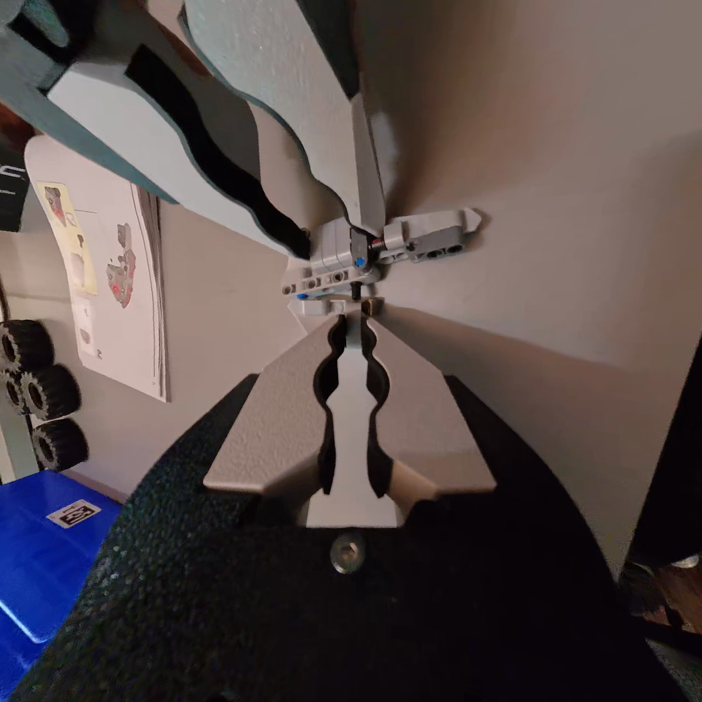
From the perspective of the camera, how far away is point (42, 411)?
0.973 feet

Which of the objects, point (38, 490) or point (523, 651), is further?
point (38, 490)

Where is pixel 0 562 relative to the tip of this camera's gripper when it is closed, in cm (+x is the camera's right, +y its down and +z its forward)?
(-28.7, 18.8, 8.9)

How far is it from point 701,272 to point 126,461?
1.389 feet

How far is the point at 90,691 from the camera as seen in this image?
0.121 ft

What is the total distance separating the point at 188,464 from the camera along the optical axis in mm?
68

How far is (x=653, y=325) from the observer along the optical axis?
110mm

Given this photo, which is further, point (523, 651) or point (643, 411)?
point (643, 411)

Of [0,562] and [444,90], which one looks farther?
[0,562]

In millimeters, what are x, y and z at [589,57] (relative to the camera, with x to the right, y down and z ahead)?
(83, -102, 102)

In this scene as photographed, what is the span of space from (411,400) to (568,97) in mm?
124

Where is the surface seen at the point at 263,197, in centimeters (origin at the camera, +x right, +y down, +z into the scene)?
(-3.6, -6.4, 12.2)

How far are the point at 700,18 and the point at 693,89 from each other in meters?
0.02

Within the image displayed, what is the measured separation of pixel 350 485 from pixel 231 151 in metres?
0.18

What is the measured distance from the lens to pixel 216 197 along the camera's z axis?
10.8cm

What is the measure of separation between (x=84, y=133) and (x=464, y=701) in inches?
6.04

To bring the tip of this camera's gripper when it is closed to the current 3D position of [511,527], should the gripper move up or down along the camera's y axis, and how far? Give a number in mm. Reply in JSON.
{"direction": "down", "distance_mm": 49}

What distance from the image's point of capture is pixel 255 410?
8.3 cm

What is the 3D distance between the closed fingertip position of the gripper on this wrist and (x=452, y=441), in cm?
9.0

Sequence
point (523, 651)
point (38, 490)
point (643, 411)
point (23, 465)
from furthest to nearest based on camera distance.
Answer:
1. point (23, 465)
2. point (38, 490)
3. point (643, 411)
4. point (523, 651)

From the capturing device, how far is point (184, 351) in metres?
0.23

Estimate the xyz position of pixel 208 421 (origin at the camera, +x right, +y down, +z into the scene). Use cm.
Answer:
(-3.8, 1.9, 7.9)

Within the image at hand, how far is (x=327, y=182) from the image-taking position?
0.335 ft

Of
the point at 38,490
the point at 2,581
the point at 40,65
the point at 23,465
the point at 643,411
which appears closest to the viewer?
the point at 40,65

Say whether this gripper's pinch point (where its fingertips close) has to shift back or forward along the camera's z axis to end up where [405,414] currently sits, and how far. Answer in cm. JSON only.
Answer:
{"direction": "back", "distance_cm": 7.0}

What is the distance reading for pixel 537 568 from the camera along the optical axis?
51mm

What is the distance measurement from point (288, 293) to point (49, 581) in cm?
29.5
